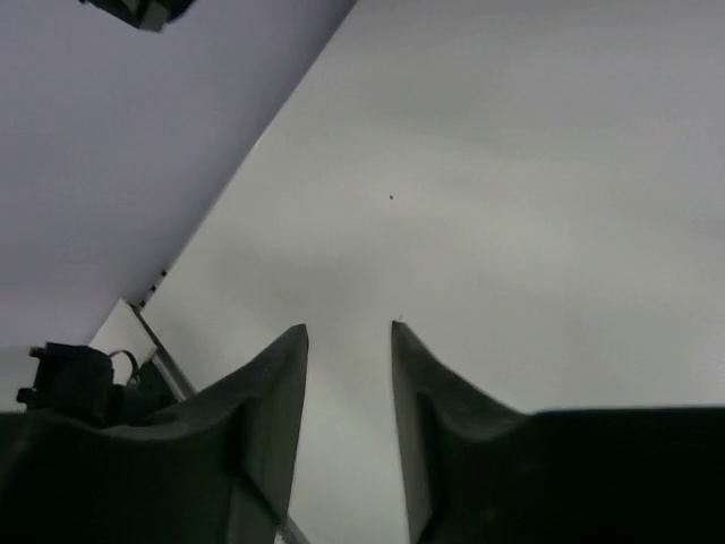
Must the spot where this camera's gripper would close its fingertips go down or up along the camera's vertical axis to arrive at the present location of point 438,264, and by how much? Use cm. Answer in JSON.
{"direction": "up", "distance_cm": 2.9}

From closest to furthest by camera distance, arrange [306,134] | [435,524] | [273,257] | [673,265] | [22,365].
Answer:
[435,524], [673,265], [22,365], [273,257], [306,134]

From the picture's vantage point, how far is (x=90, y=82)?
604 millimetres

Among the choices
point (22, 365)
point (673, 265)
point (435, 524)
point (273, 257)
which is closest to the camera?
point (435, 524)

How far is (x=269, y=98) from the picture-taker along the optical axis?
75.8cm

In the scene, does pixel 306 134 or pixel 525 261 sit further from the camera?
pixel 306 134

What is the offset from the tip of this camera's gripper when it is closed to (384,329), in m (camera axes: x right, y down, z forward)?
(0.023, 0.029, 0.249)

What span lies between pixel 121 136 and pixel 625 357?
686mm

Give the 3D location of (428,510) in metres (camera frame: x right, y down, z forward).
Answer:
(0.011, 0.039, 0.074)

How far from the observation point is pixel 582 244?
0.330 metres

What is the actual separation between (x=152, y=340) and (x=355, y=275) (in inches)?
13.28

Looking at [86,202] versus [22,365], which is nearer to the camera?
[22,365]

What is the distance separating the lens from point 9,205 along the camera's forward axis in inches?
23.55

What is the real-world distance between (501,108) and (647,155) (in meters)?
0.154

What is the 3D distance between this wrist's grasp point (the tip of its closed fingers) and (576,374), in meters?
0.211

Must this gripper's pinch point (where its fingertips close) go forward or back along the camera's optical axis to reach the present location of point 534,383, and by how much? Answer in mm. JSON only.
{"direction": "forward", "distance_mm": 157}

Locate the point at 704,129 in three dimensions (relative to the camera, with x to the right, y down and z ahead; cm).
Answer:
(24.3, -10.4, 31.7)

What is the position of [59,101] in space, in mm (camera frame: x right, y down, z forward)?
(-409, -233, 592)

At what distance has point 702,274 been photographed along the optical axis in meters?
0.276

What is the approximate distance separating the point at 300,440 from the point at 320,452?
26mm

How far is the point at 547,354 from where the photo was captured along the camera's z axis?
12.19 inches

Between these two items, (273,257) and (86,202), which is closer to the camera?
(273,257)

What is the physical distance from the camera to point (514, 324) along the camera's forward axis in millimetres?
332

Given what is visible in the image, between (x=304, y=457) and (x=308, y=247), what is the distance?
0.751 ft

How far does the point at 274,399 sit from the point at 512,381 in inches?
9.99

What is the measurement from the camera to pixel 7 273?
623mm

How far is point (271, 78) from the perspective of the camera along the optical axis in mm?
750
